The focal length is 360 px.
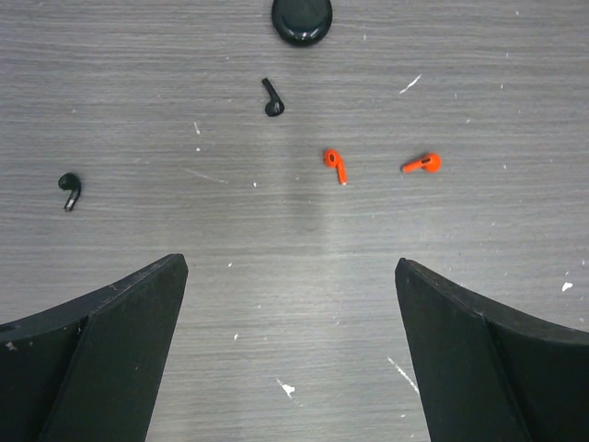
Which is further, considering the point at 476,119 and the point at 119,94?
the point at 476,119

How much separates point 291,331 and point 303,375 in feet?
0.141

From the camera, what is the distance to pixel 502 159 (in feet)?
1.056

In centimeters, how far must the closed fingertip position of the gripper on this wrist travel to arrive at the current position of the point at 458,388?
7.7

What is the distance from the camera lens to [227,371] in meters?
0.323

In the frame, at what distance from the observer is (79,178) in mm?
299

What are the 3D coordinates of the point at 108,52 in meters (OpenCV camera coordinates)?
(-0.152, -0.138, 0.290)

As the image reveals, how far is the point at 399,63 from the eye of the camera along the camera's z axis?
0.308 meters

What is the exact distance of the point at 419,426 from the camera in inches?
13.44

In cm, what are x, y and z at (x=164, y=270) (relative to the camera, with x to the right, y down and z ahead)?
(-4.5, 1.7, 12.5)

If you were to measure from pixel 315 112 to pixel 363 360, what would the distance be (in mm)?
226

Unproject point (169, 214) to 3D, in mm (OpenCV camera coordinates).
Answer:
(-106, -7, 306)

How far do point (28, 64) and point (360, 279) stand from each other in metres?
0.328

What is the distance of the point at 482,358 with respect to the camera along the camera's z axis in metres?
0.082

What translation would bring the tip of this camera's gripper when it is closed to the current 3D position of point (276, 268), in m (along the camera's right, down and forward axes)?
(-0.014, 0.023, 0.168)

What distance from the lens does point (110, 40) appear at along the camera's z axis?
11.41 inches

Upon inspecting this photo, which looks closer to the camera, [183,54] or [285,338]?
[183,54]

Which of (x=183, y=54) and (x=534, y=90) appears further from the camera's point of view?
(x=534, y=90)

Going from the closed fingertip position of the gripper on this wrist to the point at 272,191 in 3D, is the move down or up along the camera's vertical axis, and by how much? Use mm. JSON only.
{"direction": "up", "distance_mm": 43}

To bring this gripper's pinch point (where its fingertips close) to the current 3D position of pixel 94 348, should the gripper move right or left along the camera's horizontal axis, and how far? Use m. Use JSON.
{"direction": "left", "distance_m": 0.043}

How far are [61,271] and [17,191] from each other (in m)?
0.074

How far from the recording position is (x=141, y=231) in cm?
30.6

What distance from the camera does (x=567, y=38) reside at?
12.41 inches

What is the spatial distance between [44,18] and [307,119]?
22.4cm

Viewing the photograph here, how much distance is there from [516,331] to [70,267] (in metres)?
0.331
